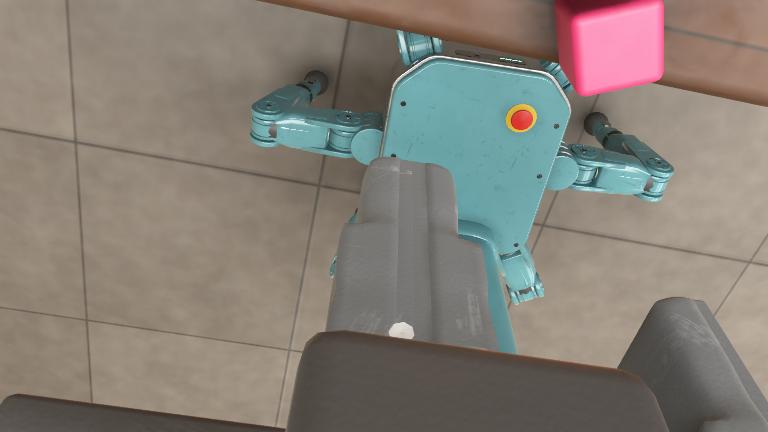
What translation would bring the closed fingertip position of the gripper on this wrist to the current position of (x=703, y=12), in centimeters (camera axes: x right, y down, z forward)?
(19.0, -12.2, 23.7)

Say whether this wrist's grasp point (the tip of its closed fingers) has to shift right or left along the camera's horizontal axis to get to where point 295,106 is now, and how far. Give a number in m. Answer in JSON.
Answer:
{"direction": "left", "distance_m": 0.149}

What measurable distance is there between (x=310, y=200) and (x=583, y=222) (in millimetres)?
601

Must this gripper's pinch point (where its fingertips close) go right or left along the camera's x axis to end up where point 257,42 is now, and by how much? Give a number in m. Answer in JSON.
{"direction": "left", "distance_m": 0.239}

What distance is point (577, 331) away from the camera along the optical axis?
1.614 m

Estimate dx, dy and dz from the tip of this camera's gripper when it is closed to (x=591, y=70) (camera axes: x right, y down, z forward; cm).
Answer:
(11.2, -8.0, 20.5)

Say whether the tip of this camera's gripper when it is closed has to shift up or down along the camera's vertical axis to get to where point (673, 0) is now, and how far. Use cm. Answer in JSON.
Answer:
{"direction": "up", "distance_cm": 12.8}

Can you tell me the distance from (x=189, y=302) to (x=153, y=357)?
22.5 cm

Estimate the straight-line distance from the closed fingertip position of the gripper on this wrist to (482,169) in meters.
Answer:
0.906

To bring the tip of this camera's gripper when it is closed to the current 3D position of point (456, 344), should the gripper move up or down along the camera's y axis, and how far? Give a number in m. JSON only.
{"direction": "down", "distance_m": 0.022}

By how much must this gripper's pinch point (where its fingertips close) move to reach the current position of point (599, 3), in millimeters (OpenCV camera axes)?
(113, -114, 196)

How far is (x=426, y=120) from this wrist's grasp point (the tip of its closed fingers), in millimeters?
856

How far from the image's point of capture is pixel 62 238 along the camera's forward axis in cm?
145.4

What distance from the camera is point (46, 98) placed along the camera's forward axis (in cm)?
126.5

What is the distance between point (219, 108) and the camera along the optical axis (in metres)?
1.277

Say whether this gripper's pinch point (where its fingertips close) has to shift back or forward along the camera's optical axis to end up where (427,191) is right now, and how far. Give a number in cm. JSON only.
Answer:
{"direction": "back", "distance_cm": 2.0}

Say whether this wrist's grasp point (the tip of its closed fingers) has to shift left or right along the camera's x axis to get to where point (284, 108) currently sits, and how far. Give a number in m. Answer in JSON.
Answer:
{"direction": "left", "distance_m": 0.165}

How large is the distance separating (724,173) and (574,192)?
1.018ft

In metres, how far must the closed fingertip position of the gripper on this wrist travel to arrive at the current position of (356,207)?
1.251

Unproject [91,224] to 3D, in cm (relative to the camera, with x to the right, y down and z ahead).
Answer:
(-64.6, 1.9, 143.3)
